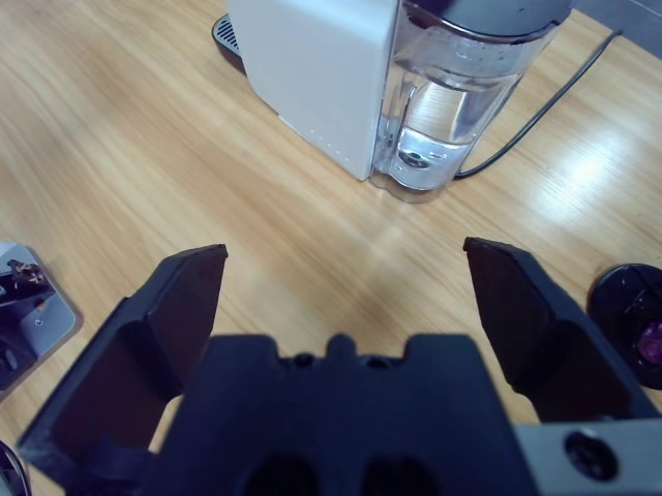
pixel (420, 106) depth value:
20.3 cm
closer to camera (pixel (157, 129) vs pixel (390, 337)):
pixel (390, 337)
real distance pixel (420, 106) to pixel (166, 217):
24.8 cm
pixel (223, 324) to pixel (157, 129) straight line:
23.2 cm
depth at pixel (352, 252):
28.8 cm
